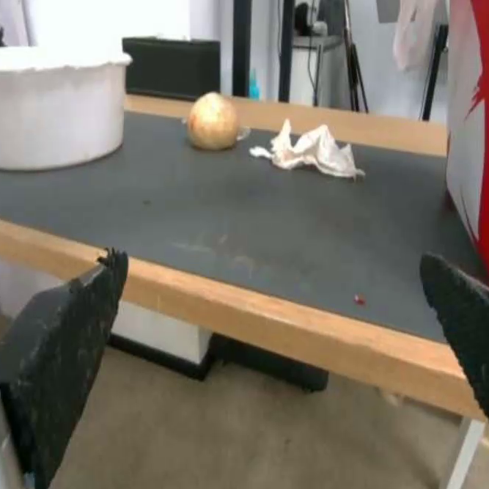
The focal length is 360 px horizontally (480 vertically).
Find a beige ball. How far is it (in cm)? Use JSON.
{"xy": [211, 123], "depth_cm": 51.0}
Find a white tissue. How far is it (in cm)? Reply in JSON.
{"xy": [317, 149], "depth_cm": 48.1}
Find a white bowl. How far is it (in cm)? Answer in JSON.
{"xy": [35, 108], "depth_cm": 40.6}
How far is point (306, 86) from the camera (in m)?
2.012
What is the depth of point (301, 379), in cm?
126.1
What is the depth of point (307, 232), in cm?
35.9
